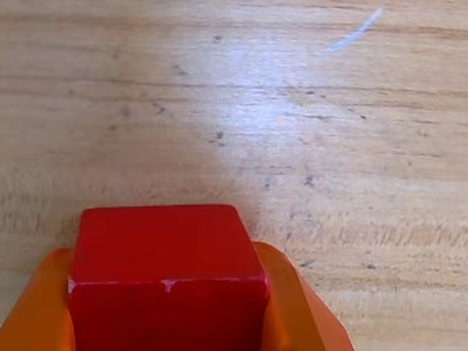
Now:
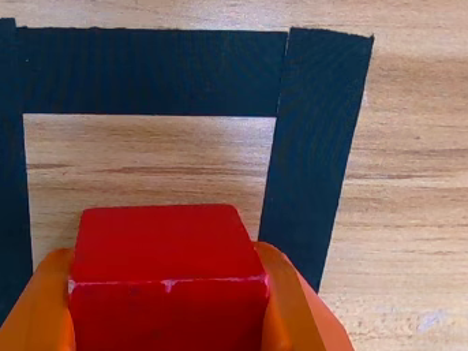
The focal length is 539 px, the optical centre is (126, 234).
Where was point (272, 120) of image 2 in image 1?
out of view
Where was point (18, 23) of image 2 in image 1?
out of view
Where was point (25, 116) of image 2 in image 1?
out of view
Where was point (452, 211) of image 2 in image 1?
out of view
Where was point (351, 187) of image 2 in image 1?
out of view
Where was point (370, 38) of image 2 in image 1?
out of view
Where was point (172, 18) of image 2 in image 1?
out of view
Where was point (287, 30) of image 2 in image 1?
out of view
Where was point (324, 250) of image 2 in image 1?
out of view
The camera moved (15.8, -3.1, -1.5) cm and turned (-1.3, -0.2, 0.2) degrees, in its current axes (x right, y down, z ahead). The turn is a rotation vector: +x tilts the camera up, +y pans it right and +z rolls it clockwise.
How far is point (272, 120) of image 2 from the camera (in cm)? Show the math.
Same point in image 1: out of view, so can't triangulate
Depth ≈ 13.2 cm
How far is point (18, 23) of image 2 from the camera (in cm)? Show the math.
Same point in image 1: out of view, so can't triangulate
Depth ≈ 12.3 cm
